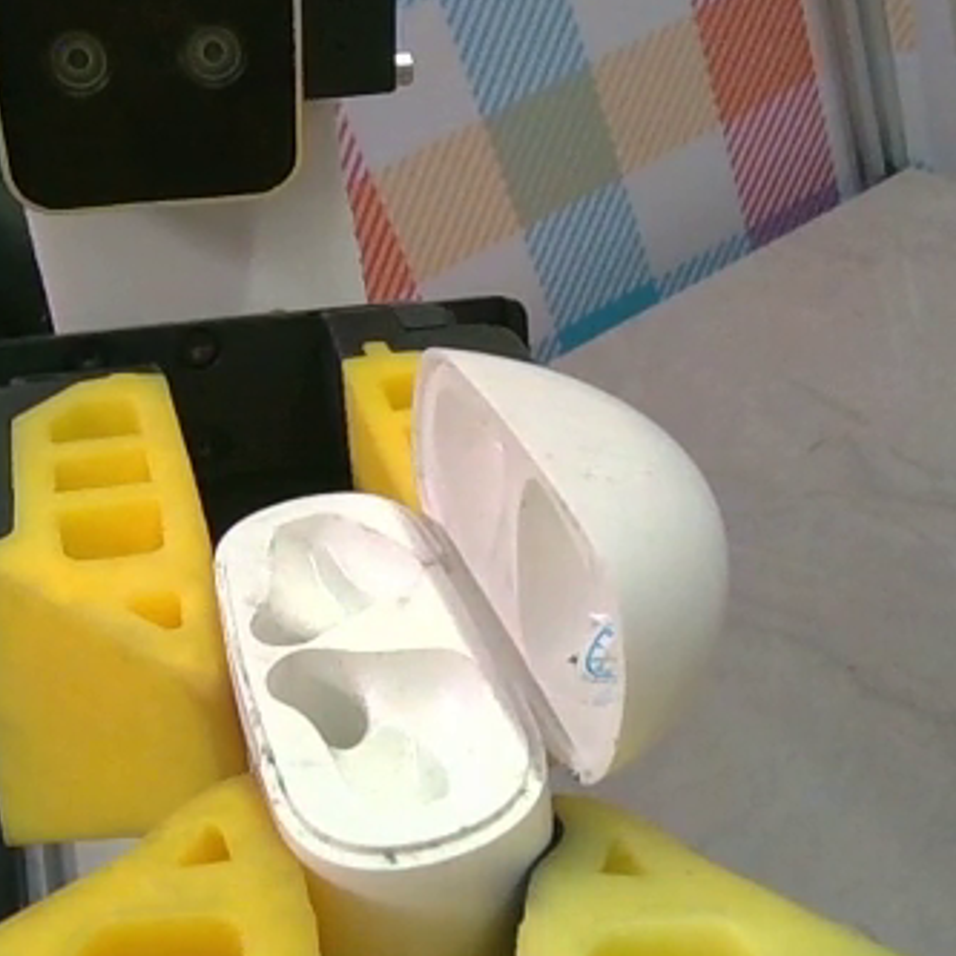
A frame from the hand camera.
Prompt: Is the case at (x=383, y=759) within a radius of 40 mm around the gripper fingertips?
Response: Yes.

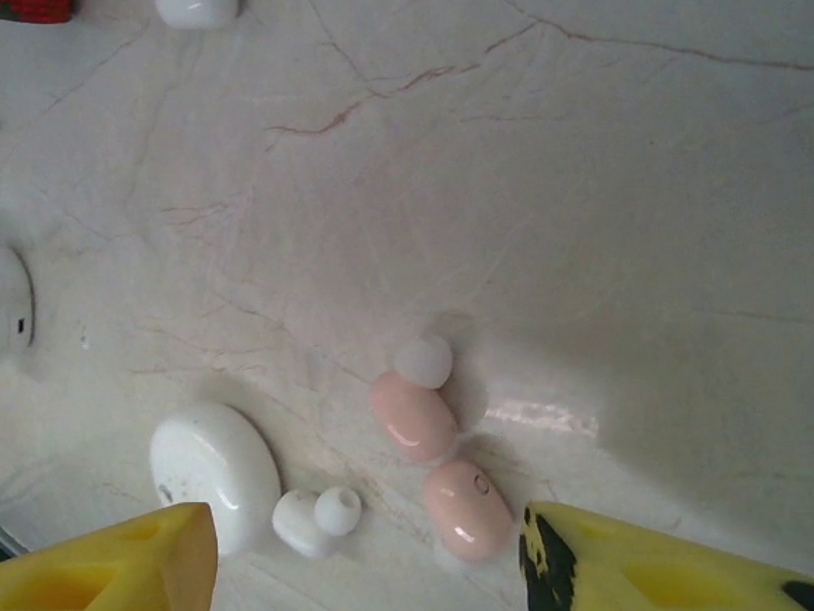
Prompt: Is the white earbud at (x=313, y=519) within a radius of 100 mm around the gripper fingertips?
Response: Yes.

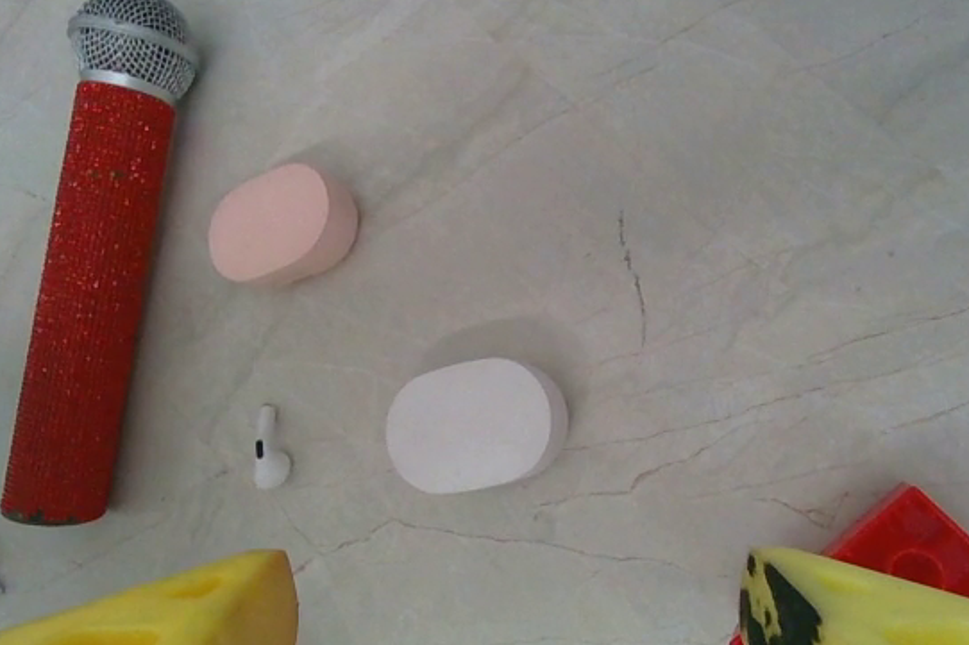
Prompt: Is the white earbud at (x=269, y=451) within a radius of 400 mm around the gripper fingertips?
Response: Yes.

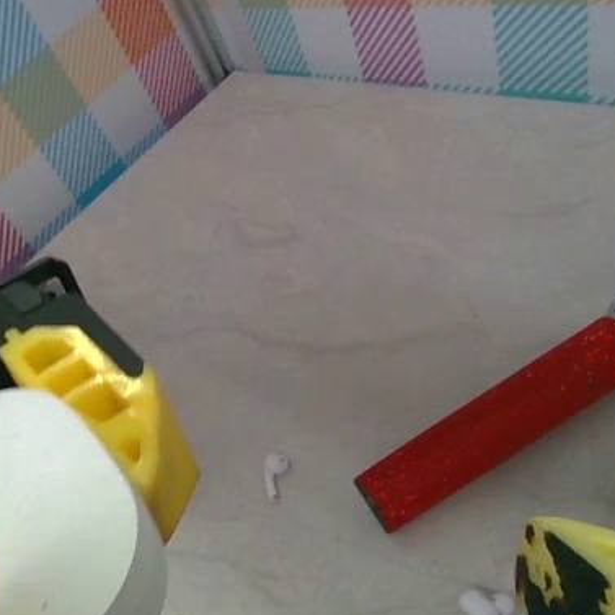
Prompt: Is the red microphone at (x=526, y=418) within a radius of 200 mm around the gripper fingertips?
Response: No.

